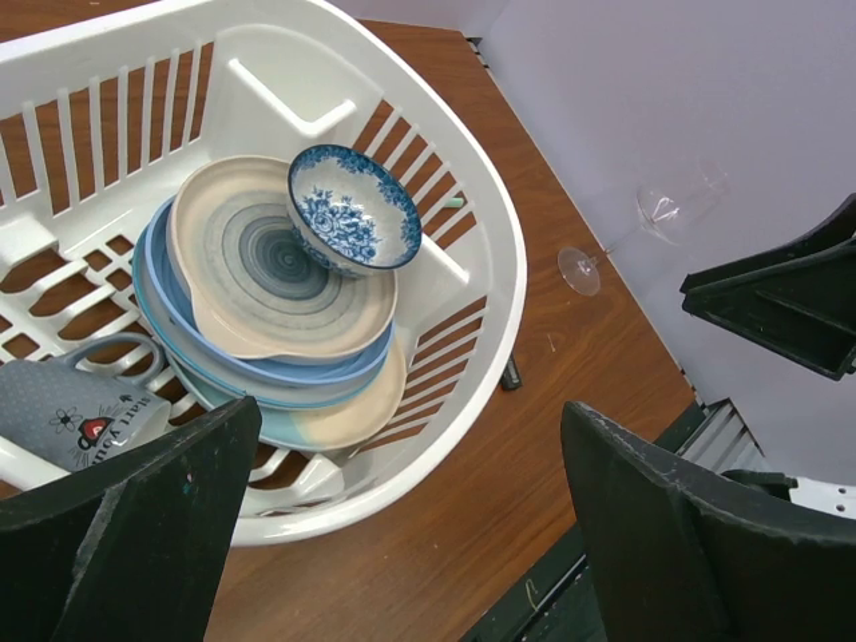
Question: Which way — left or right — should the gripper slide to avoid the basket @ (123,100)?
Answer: Right.

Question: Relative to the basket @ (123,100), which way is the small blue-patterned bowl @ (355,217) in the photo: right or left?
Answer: Right.

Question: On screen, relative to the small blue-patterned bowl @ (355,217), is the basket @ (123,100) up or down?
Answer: Up.

